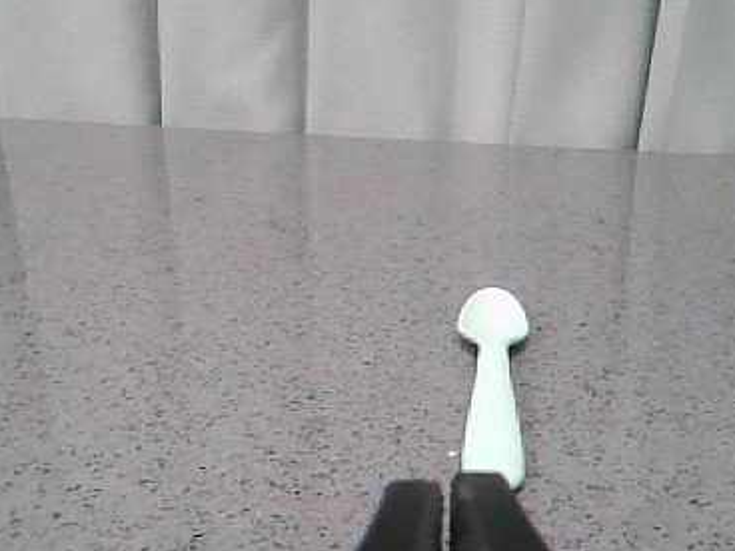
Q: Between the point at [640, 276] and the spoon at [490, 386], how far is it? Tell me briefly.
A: It's about 180 mm.
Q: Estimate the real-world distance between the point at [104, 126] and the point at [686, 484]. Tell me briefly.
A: It's about 609 mm.
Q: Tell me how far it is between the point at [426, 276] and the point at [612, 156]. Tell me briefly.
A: My estimate is 310 mm.
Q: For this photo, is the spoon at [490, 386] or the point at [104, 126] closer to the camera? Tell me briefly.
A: the spoon at [490, 386]
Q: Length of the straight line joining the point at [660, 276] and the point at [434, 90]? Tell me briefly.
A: It comes to 330 mm.
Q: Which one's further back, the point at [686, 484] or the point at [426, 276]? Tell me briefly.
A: The point at [426, 276] is the farther one.
